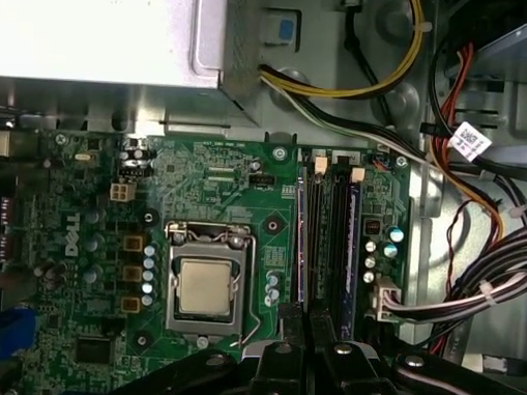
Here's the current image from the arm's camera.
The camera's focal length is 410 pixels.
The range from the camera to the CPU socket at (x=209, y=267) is 24.0 cm.
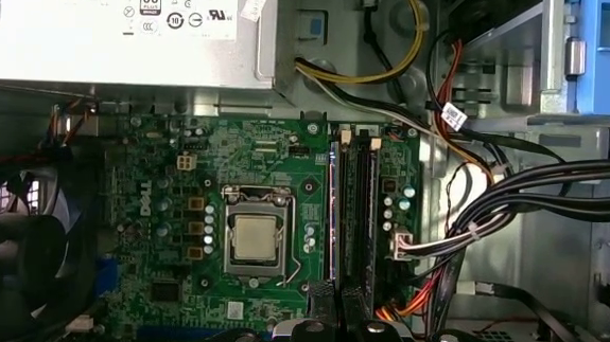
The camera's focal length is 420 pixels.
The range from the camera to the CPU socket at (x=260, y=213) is 30.6 cm.
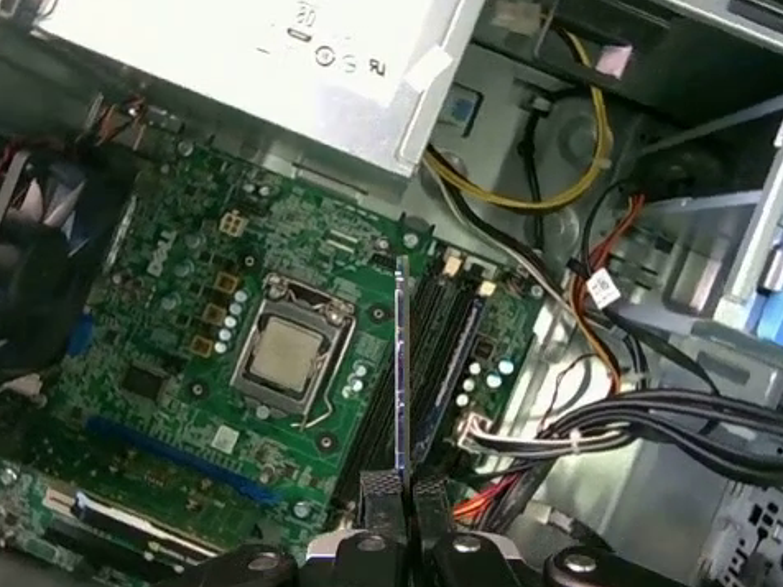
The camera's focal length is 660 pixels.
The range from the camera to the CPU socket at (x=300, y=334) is 34.5 cm.
